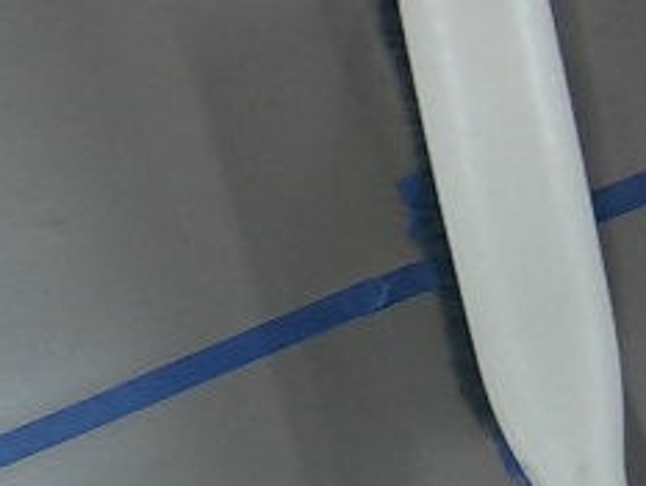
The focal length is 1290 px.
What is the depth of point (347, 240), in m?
0.402
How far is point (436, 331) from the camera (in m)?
0.405
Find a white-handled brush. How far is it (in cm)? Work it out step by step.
Pixel: (492, 93)
Opposite edges: (502, 429), (621, 404)
Size in the image = √((621 - 502)² + (429 - 404)²) = 122 px
Physical size ≈ 3.5 cm
Distance from the camera = focal length × physical size / size in the image = 1290 × 3.5 / 122 = 37.0 cm
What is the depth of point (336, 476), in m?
0.414
